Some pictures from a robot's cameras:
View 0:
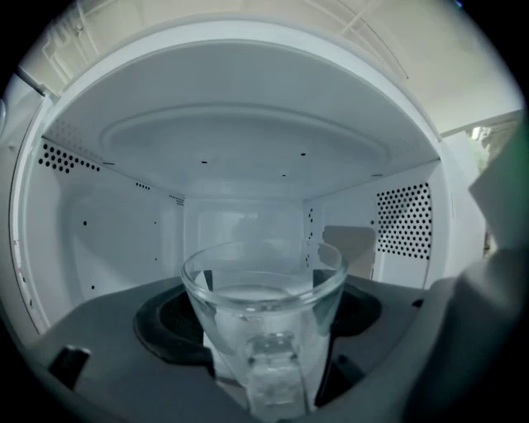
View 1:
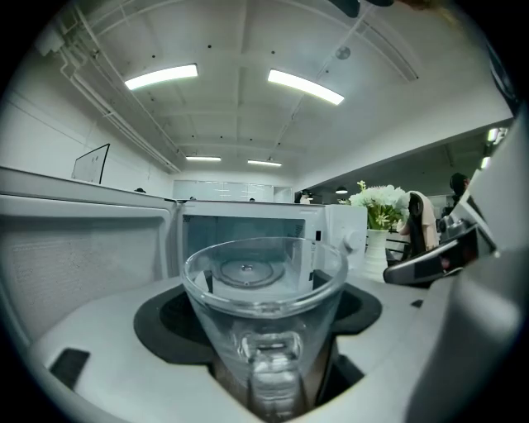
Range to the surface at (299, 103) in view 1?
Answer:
Approx. 239.6 cm.
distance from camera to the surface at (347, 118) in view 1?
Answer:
Approx. 254.2 cm.
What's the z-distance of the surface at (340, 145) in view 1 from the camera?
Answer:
Approx. 299.5 cm.
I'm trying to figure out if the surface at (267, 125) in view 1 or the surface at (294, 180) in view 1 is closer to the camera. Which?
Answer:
The surface at (267, 125) in view 1.
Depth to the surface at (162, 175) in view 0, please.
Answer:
Approx. 10.8 cm.
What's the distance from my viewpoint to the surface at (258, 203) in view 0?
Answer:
Approx. 28.1 cm.
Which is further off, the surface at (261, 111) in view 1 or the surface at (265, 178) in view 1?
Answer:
The surface at (265, 178) in view 1.
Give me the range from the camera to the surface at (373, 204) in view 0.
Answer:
Approx. 12.1 cm.
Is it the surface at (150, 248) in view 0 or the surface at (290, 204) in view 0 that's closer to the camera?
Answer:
The surface at (150, 248) in view 0.
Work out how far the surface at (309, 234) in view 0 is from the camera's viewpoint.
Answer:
Approx. 27.3 cm.
